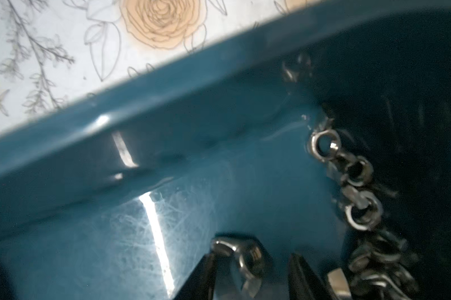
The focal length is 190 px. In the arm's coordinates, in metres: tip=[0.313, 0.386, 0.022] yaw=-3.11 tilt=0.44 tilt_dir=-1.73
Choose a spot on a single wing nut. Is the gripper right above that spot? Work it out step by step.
Single wing nut: pixel (248, 259)
Going straight down, the gripper lands at: (252, 264)
Gap right in the picture ≈ -0.003 m
Gap up in the picture ≈ 0.003 m
Picture right, in the arm's axes = (cos(yaw), sin(yaw)) = (cos(-3.11), sin(-3.11)) = (-1.000, -0.032)
Picture up, in the arm's axes = (-sin(yaw), cos(yaw)) = (0.032, -1.000)
Move = gap right × picture right + gap up × picture up = -0.003 × (-1.000, -0.032) + 0.003 × (0.032, -1.000) = (0.003, -0.003) m
Goal = tip + move = (0.313, 0.386) + (0.003, -0.003) = (0.316, 0.383) m
Distance to move = √(0.003² + (-0.003)²) = 0.004 m
Lined up (within 0.02 m)? 0.004 < 0.02, so yes
